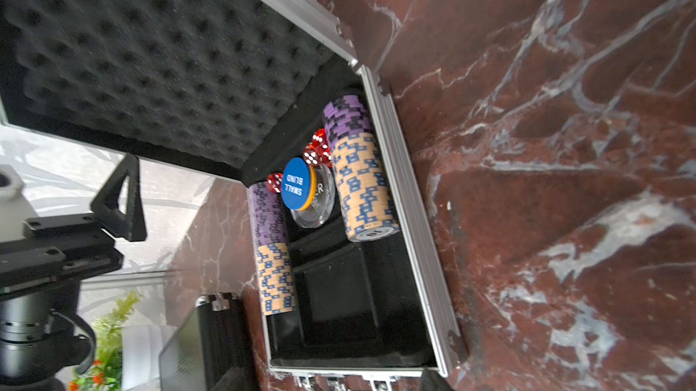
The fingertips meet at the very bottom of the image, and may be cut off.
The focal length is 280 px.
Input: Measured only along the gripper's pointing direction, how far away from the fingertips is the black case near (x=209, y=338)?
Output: Roughly 0.202 m.
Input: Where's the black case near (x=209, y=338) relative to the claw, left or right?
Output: Left, as far as I can tell.
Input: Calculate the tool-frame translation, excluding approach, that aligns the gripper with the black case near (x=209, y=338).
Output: It's 0.163 m to the left and 0.204 m down.
